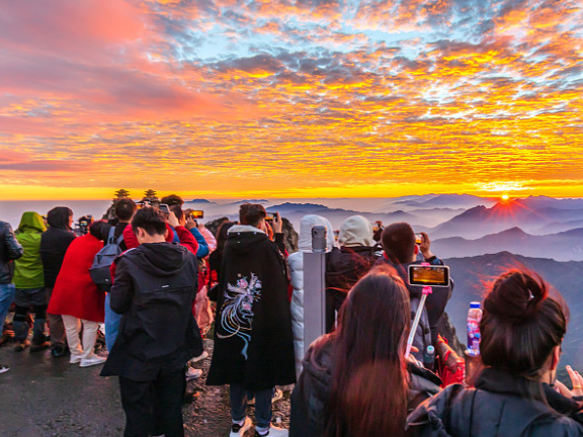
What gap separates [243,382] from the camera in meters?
4.32

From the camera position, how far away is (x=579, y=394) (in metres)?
1.59

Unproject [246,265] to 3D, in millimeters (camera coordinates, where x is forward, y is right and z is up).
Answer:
(4250, -390, -454)

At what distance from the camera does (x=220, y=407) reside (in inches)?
212

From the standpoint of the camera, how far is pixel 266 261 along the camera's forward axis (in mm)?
4238

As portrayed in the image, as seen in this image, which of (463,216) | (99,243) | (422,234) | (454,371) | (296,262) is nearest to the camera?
(454,371)

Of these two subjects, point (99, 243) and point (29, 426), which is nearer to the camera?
point (29, 426)

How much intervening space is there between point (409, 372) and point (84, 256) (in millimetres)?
5433

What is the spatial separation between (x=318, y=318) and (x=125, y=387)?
1.64 metres

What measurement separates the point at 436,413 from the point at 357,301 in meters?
0.53

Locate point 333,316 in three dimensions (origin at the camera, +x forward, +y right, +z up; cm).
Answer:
(410, 43, -93)

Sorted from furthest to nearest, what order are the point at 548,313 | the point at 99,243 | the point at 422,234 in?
1. the point at 99,243
2. the point at 422,234
3. the point at 548,313

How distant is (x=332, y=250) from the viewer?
4100 millimetres

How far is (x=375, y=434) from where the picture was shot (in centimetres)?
175

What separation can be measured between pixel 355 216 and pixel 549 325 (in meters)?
2.72

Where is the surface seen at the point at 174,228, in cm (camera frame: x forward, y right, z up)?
(554, -136, -12)

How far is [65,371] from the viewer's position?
666 centimetres

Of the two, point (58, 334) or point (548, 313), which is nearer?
point (548, 313)

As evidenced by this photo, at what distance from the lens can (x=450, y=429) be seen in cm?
149

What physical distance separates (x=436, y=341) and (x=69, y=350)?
19.6 ft

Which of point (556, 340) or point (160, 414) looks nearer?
point (556, 340)

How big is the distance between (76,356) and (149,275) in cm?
425

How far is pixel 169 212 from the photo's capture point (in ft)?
17.6
